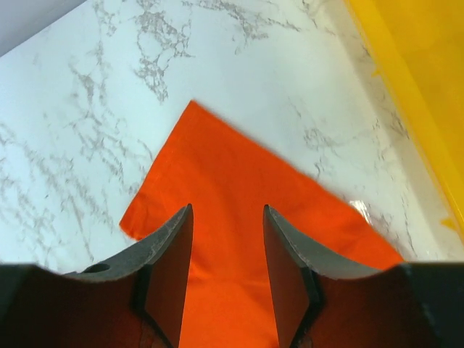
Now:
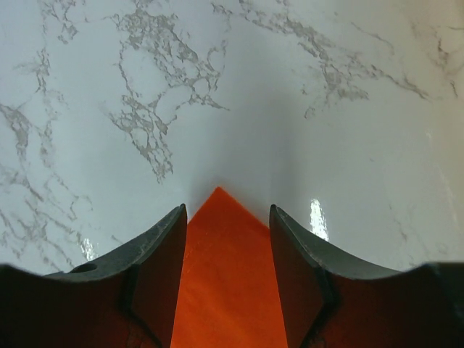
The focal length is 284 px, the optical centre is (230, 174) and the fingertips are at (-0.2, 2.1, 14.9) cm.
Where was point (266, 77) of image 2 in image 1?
[212, 35]
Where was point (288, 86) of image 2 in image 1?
[224, 38]
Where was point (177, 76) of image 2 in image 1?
[167, 43]
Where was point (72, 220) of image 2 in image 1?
[117, 134]
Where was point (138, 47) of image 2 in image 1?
[146, 31]
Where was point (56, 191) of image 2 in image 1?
[108, 118]
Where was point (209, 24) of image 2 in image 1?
[181, 12]
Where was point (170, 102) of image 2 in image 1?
[164, 58]
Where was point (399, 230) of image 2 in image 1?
[296, 111]
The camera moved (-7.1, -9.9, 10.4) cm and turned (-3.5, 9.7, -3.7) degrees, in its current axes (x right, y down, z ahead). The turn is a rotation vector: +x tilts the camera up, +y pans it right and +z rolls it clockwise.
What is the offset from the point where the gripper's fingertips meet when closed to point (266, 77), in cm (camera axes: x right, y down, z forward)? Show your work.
Same point in image 1: (212, 35)
Lens distortion: small
With the camera's turn undone = (212, 35) rotated by (3.5, -9.7, 3.7) degrees = (172, 7)
Parallax in x = 172 - 266 = -94 px
Pixels from centre = 172 - 230 = -58 px
Depth = (focal length * move right - pixels from centre * move ahead) / parallax = (284 * (-7.1) - (-58) * 10.4) / (-94) = (-2016.4 - (-603.2)) / (-94) = -1413.2 / (-94) = 15.0 cm
Right of the camera = (x - centre x) * depth / focal length = (266 - 230) * 15.0 / 284 = 1.9 cm
Down from the camera = (y - centre y) * depth / focal length = (77 - 174) * 15.0 / 284 = -5.1 cm
Offset = (right, down, depth) - fingertips = (1.9, -5.1, 15.0) - (-0.2, 2.1, 14.9) = (2.1, -7.2, 0.1) cm
Between the fingers? no
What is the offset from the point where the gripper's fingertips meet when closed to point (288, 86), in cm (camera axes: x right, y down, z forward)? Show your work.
Same point in image 1: (224, 38)
Lens distortion: small
With the camera's turn undone = (224, 38) rotated by (3.5, -9.7, 3.7) degrees = (184, 12)
Parallax in x = 184 - 288 = -104 px
Pixels from centre = 184 - 230 = -46 px
Depth = (focal length * move right - pixels from centre * move ahead) / parallax = (284 * (-7.1) - (-46) * 10.4) / (-104) = (-2016.4 - (-478.4)) / (-104) = -1538 / (-104) = 14.8 cm
Right of the camera = (x - centre x) * depth / focal length = (288 - 230) * 14.8 / 284 = 3.0 cm
Down from the camera = (y - centre y) * depth / focal length = (86 - 174) * 14.8 / 284 = -4.6 cm
Offset = (right, down, depth) - fingertips = (3.0, -4.6, 14.8) - (-0.2, 2.1, 14.9) = (3.2, -6.7, -0.1) cm
Between the fingers? no
